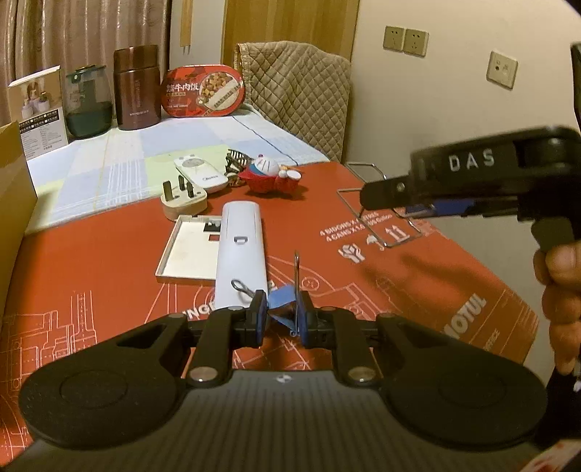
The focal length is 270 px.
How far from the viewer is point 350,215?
321mm

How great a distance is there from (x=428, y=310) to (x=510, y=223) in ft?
2.085

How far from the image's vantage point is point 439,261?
0.862 ft

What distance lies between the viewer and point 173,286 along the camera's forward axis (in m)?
0.211

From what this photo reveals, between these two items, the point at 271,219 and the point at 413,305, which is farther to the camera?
the point at 271,219

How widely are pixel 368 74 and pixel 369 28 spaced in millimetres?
188

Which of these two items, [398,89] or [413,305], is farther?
[398,89]

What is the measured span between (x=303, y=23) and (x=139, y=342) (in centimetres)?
93.1

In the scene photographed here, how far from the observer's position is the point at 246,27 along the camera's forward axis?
0.608m

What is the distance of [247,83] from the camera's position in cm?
66.2

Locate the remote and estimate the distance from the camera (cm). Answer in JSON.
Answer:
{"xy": [240, 247], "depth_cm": 22.0}

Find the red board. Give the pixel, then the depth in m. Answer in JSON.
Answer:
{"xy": [109, 261], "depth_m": 0.222}

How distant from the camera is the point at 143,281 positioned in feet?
0.689

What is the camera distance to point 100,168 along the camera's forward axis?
0.366m

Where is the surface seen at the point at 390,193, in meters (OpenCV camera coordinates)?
(0.064, -0.022, 0.153)

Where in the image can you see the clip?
[280, 294]

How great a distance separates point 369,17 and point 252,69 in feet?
1.692

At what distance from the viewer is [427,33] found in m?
0.579

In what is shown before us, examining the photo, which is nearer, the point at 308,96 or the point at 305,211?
the point at 305,211

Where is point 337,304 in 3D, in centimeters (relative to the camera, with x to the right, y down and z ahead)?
(4.4, 6.1, 21.2)

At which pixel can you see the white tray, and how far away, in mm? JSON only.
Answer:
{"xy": [185, 251], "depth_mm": 246}
